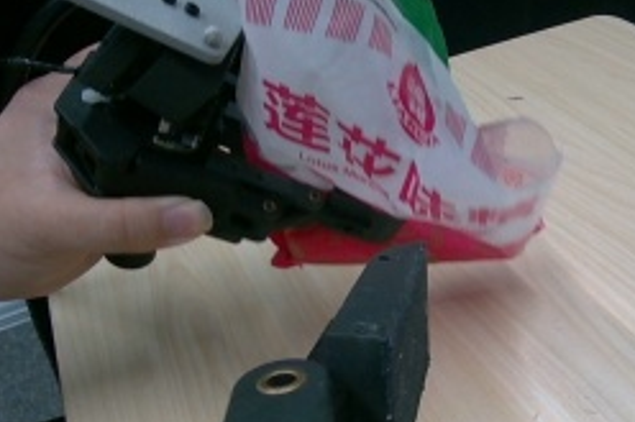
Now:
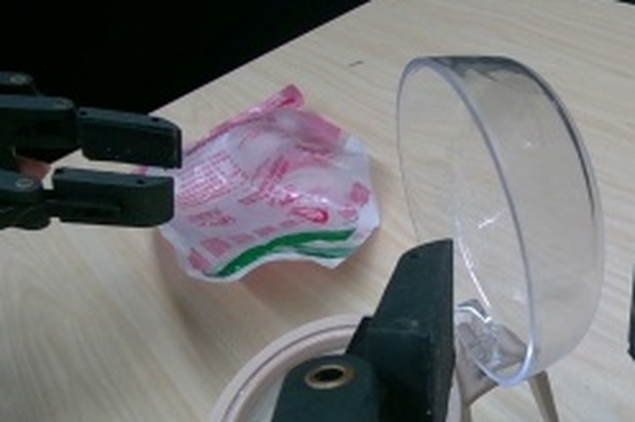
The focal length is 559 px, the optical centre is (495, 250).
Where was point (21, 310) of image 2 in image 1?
[165, 285]
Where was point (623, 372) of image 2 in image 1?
out of view
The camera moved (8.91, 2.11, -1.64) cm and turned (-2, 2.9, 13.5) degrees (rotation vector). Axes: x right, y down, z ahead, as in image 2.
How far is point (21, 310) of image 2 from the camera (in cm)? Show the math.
Same point in image 1: (165, 285)
Lens distortion: small
Corrected for the turn = (165, 285) rotated by (2, -2.9, -13.5) degrees = (143, 348)
Shift in x = 143 - 21 = 122 px
Pixels from centre = 143 - 495 = -352 px
Depth = (focal length * move right - pixels from centre * move ahead) / shift = (559 * 8.91 - (-352) * (-1.64)) / 122 = (4980.69 - 577.28) / 122 = 4403.41 / 122 = 36.1 cm
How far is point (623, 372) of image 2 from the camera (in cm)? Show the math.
Same point in image 1: out of view, so can't triangulate
Estimated depth ~ 26.4 cm
